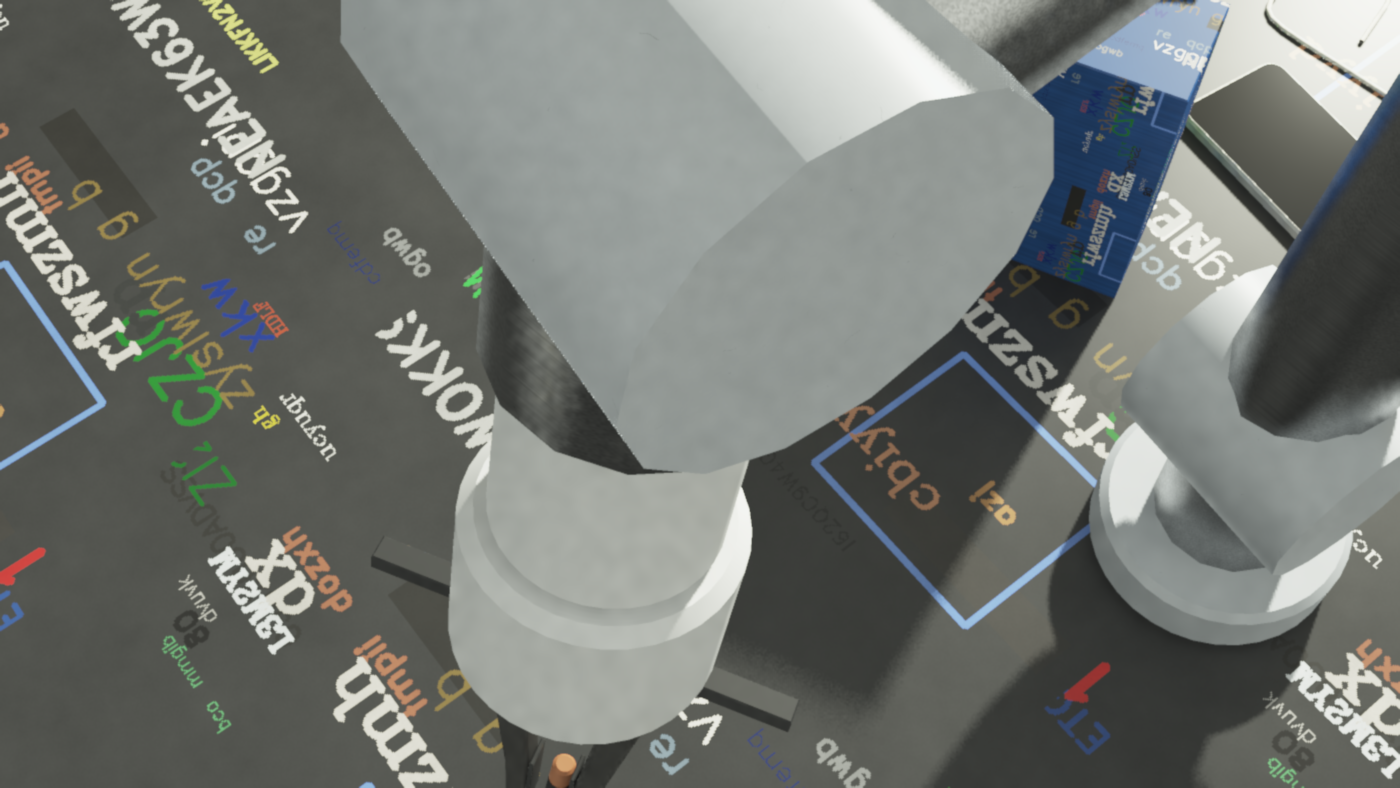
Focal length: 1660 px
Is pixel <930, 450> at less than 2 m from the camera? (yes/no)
yes

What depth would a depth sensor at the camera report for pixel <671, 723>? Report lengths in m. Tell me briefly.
About 0.809 m from the camera.

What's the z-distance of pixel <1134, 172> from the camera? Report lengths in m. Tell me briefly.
About 0.833 m from the camera.

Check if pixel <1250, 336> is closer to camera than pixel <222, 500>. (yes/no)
yes

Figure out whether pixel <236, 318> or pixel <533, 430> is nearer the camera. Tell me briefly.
It's pixel <533, 430>.

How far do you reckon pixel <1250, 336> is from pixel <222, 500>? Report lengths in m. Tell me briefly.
That's roughly 0.521 m.

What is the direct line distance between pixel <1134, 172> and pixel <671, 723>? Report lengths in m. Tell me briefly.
About 0.359 m apart.

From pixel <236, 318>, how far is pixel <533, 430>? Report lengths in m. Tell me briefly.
Around 0.623 m.

